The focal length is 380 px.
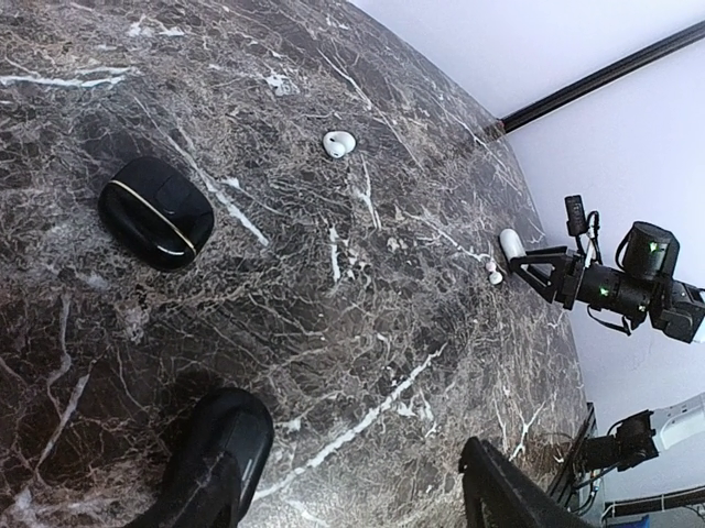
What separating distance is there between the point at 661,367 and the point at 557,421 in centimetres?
38.5

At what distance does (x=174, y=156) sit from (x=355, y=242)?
13.8cm

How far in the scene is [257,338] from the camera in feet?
0.619

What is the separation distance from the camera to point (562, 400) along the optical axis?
52.4cm

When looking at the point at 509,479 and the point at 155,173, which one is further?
the point at 155,173

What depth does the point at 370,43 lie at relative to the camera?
16.77 inches

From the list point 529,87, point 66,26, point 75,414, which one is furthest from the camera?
point 529,87

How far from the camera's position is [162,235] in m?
0.147

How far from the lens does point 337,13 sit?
0.392 m

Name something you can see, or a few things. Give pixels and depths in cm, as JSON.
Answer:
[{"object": "closed black charging case", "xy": [158, 212], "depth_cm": 14.6}]

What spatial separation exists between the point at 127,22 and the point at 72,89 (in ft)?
0.240

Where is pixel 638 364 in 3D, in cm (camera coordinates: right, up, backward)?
(65.5, -22.0, -64.1)

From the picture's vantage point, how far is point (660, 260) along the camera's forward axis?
35.3cm

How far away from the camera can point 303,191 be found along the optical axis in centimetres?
24.9

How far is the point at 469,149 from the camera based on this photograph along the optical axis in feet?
1.793

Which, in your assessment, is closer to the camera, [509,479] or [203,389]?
[509,479]

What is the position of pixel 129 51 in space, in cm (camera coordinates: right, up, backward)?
(-13.0, 13.0, -17.9)

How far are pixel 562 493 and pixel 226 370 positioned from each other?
555 mm
